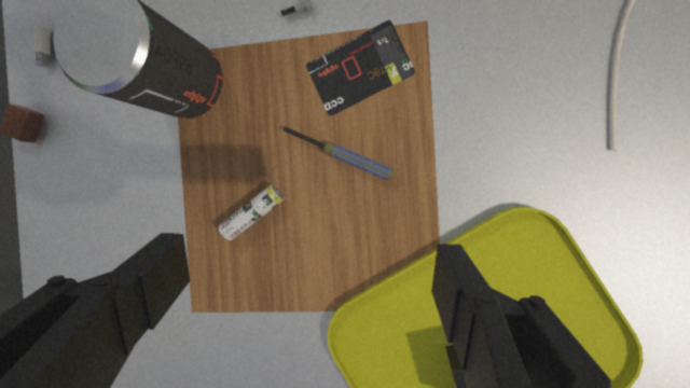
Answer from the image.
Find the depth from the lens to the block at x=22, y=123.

Maybe 36.4 cm.

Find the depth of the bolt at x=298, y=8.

Maybe 32.7 cm.

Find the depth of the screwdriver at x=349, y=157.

Maybe 32.0 cm.

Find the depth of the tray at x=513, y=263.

Maybe 30.9 cm.

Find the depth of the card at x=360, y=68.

Maybe 32.7 cm.

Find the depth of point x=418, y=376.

Maybe 32.5 cm.

